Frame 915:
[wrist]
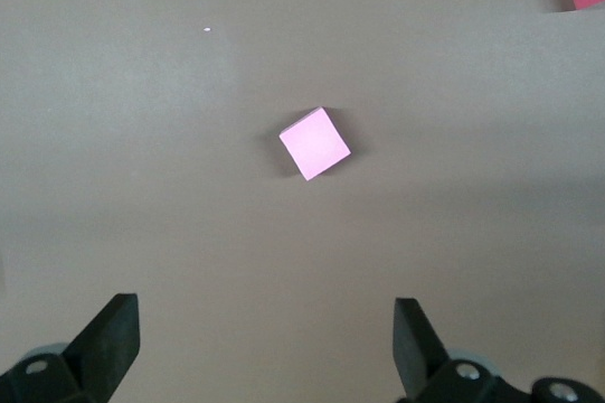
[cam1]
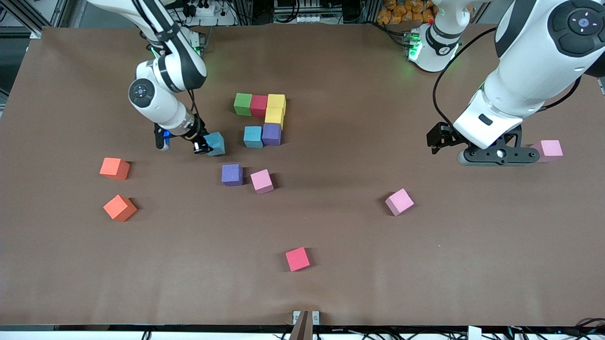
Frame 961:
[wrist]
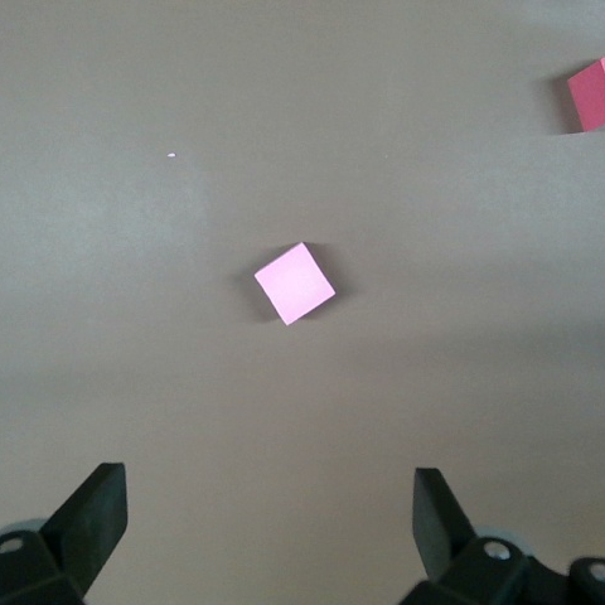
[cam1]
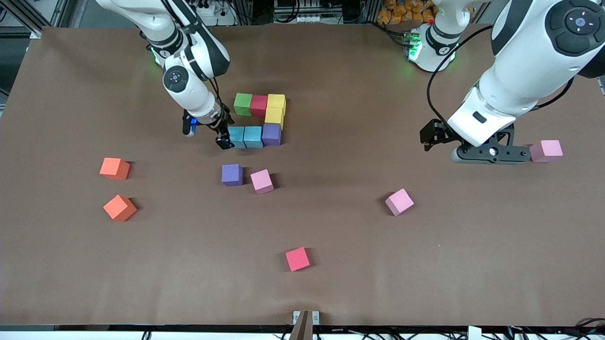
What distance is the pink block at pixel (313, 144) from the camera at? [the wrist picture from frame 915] approx. 19.5 inches
